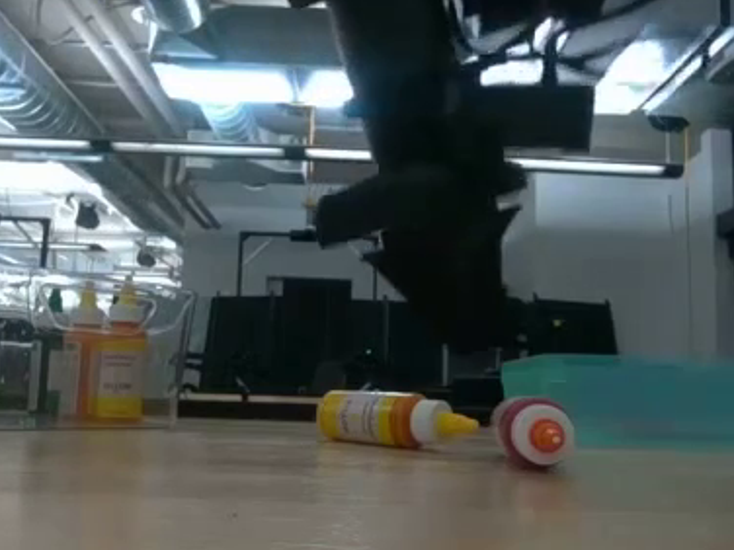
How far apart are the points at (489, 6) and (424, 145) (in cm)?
7.7
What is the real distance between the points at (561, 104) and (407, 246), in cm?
9.1
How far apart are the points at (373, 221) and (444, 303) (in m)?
0.077
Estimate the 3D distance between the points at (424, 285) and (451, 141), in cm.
7.0
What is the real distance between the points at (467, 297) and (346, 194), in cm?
8.7
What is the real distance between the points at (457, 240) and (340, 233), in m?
0.062
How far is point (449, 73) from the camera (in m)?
0.297
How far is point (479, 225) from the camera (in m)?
0.293
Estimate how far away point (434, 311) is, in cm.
32.1
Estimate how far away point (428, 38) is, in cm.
30.3
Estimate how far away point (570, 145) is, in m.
0.284
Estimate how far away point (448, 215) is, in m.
0.250
